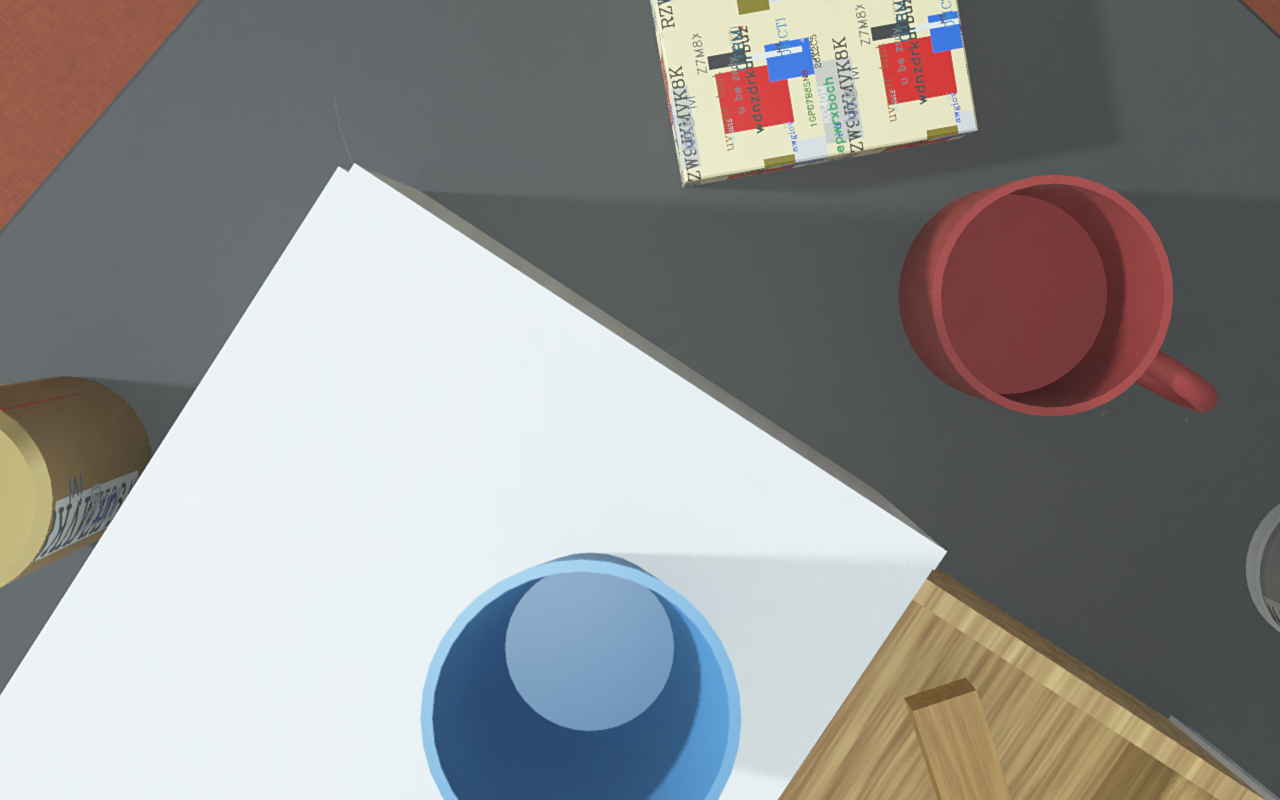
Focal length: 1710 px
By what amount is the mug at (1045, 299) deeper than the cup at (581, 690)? 0.147 m
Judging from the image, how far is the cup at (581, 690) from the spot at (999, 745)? 0.225 m
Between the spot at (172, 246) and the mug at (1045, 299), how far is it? 0.339 m
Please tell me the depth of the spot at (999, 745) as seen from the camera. 0.667 m
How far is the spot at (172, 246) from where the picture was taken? 0.662 m
